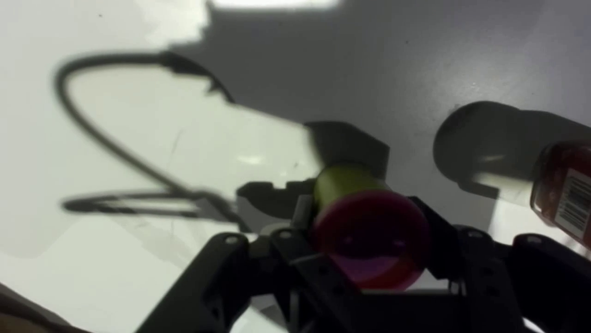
Query: Hey, which is nearer the camera, the pinkish-red lid near (371, 233) or the spot at (310, 199)?
Result: The pinkish-red lid near (371, 233)
Query: Compute the depth of the spot at (497, 183) in camera coordinates.
Result: 192 millimeters
Query: Estimate the camera's range to the spot at (322, 93).
Result: 169 millimeters
Query: How far from the camera would you say the spot at (359, 303) is?
Result: 82 millimeters
Query: How far away from the viewer does the spot at (69, 207) sit?
Result: 190 millimeters
Query: Now find how far the pinkish-red lid near (371, 233) is from the spot at (182, 311).
Result: 77 millimeters
Query: What distance is there between the spot at (322, 93) and the spot at (69, 207)?
Result: 153 millimeters
Query: Tell me the distance from the viewpoint to the spot at (182, 311).
Result: 86 millimeters
